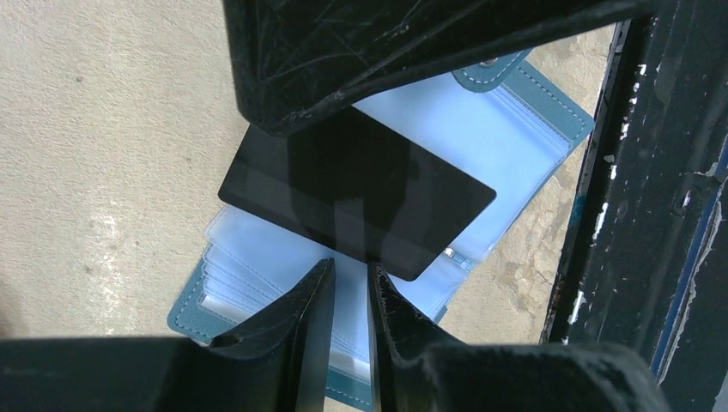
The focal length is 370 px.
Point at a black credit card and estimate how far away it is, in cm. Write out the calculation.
Pixel: (342, 182)
Endpoints: (246, 136), (462, 230)
Apparent size = sqrt((462 - 246)^2 + (230 - 136)^2) = 236 px
Physical size ≈ 9.0 cm
Depth = focal length * physical size / apparent size = 370 * 9.0 / 236 = 14.1 cm
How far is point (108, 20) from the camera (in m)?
0.121
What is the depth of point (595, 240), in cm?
17.9
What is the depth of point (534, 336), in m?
0.188
